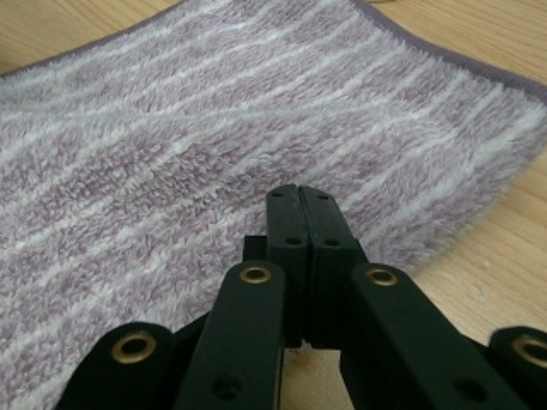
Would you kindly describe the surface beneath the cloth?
The cloth is lying on a light-coloured wooden surface with visible grain.
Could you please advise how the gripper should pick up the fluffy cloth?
Please pinch a fold or an edge of the cloth between the fingers and lift it slowly so it doesn't slip.
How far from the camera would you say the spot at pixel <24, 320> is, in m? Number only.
0.092
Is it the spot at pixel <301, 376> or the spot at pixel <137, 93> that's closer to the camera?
spot at pixel <301, 376>
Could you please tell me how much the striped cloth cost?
Sorry, the photo can't show that.
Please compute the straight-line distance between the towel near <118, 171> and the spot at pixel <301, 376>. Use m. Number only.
0.081
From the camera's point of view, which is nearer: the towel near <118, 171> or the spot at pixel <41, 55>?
towel near <118, 171>
